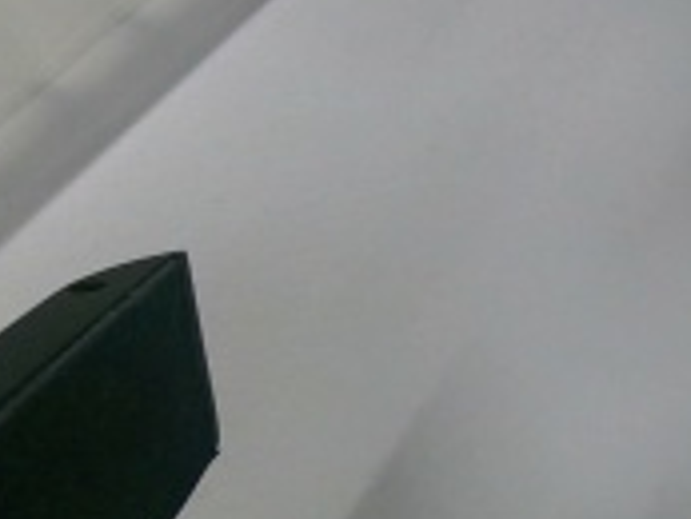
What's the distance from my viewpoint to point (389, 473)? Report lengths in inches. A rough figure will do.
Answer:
5 inches.
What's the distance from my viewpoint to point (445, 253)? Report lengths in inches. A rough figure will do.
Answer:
6 inches.
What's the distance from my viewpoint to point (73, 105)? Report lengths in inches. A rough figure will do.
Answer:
8 inches.
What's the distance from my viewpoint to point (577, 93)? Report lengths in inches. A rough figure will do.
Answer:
7 inches.
